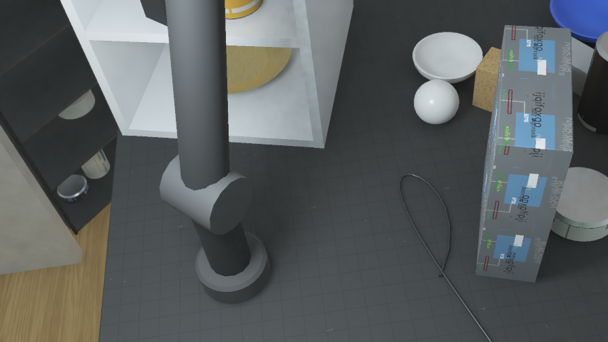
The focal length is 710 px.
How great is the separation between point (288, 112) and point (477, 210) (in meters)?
0.279

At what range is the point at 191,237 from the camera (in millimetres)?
844

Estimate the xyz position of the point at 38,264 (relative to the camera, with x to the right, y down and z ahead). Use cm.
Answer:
(-69.8, 24.7, 185.3)

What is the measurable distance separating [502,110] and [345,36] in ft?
1.446

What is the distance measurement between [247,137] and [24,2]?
1.018 m

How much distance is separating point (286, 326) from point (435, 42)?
0.463 meters

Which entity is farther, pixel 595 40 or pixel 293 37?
pixel 595 40

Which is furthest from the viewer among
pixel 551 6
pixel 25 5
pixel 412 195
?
pixel 25 5

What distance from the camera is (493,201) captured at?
664 millimetres

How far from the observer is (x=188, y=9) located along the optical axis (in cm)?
53.5

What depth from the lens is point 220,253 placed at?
2.389 ft

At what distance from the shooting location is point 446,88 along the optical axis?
877 millimetres

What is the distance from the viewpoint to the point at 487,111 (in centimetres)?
91.9

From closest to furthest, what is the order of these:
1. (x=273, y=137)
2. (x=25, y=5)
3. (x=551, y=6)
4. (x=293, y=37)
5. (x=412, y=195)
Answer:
(x=293, y=37) < (x=412, y=195) < (x=273, y=137) < (x=551, y=6) < (x=25, y=5)

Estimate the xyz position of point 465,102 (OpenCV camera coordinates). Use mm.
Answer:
(213, -90, 933)

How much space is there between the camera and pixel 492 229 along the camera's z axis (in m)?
0.698

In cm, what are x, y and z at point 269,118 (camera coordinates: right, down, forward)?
(-4.5, -7.0, 93.5)

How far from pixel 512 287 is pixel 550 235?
83mm

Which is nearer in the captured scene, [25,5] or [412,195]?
[412,195]

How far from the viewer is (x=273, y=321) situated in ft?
2.503

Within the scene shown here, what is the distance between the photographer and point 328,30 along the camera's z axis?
2.875ft

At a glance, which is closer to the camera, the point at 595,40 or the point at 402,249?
the point at 402,249

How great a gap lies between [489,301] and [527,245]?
8.1 centimetres
